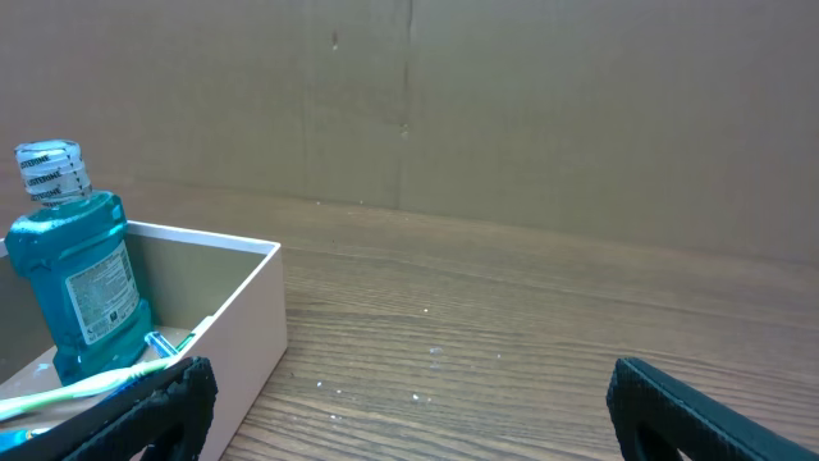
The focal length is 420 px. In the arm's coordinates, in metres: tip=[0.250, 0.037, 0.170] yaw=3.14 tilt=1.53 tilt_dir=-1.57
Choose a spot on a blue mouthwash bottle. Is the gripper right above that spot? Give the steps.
Blue mouthwash bottle: at (64, 238)
Spot straight below the gripper: below the image
Gap right in the image ≈ -0.212 m
Gap up in the image ≈ 0.158 m
Image right, in the arm's axes = (cos(yaw), sin(yaw)) = (cos(3.14), sin(3.14)) = (-1.000, 0.002)
Image up, in the arm's axes = (-sin(yaw), cos(yaw)) = (-0.002, -1.000)
Move = gap right × image right + gap up × image up = -0.212 × (-1.000, 0.002) + 0.158 × (-0.002, -1.000) = (0.212, -0.158) m
Target = tip + move = (0.250, 0.037) + (0.212, -0.158) = (0.462, -0.121) m
Length of the move = √(0.212² + (-0.158)²) = 0.264 m
Lined up (within 0.02 m)? 0.264 ≥ 0.02, so no
